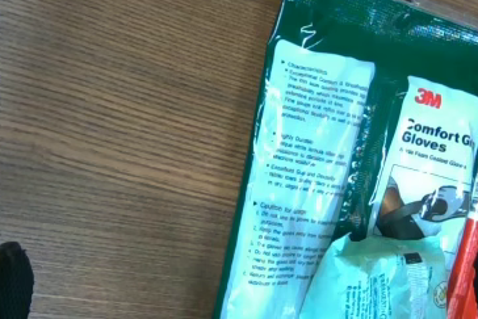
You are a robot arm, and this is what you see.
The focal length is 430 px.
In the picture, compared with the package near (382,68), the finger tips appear lower.
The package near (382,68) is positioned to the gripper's right.
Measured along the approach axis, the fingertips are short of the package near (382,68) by 13.1 cm.
